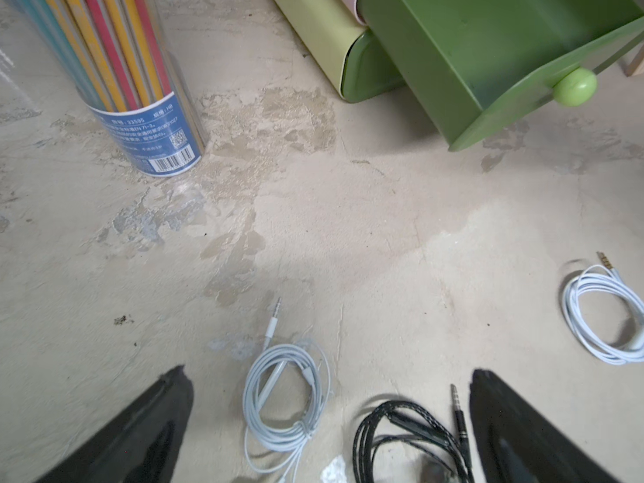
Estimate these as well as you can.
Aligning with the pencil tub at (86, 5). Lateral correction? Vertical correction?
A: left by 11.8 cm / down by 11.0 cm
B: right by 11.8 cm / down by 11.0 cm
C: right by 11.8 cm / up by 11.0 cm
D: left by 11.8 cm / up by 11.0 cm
D: left by 11.8 cm / up by 11.0 cm
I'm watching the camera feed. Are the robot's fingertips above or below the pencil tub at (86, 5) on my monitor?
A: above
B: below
B: below
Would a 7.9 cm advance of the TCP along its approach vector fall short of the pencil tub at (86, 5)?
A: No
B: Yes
B: Yes
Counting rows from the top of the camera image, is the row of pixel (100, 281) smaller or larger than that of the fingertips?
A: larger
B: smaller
B: smaller
